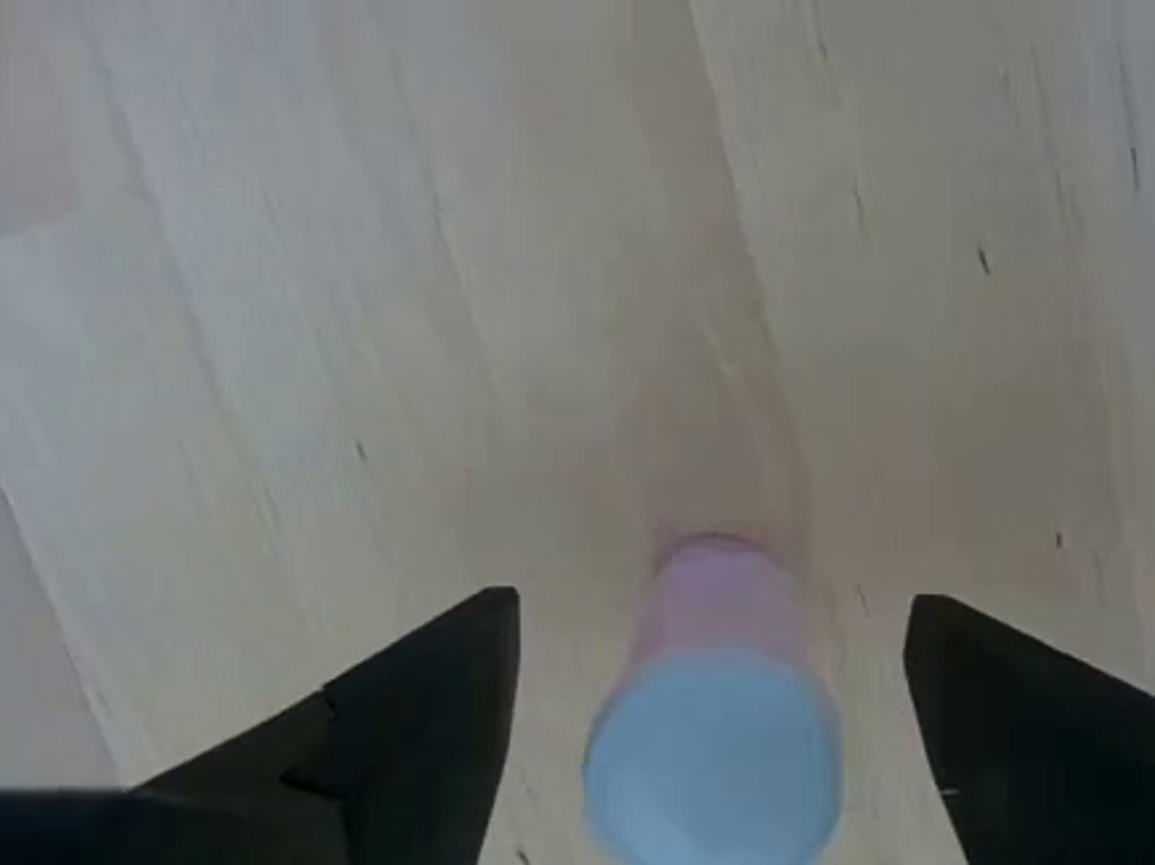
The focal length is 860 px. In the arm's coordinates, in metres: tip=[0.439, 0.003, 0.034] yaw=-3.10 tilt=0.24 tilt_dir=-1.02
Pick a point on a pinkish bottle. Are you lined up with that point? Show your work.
Pinkish bottle: pixel (710, 731)
Spot straight below the gripper: (718, 635)
Gap right in the image ≈ 0.000 m
Gap up in the image ≈ -0.002 m
Image right, in the arm's axes = (cos(yaw), sin(yaw)) = (cos(-3.10), sin(-3.10)) = (-0.999, -0.042)
Image up, in the arm's axes = (-sin(yaw), cos(yaw)) = (0.042, -0.999)
Move = gap right × image right + gap up × image up = 0.000 × (-0.999, -0.042) + (-0.002) × (0.042, -0.999) = (0.000, 0.002) m
Target = tip + move = (0.439, 0.003) + (0.000, 0.002) = (0.439, 0.005) m
Length of the move = √(0.000² + 0.002²) = 0.002 m
Lined up (within 0.02 m)? 0.002 < 0.02, so yes
